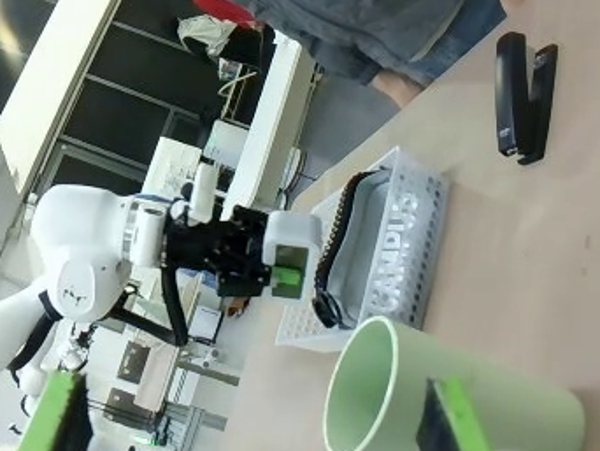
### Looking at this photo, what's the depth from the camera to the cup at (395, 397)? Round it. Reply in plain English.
Close to 32 centimeters.

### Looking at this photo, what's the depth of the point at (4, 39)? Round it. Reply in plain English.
Close to 506 centimeters.

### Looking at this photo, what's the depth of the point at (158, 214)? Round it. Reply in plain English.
Close to 76 centimeters.

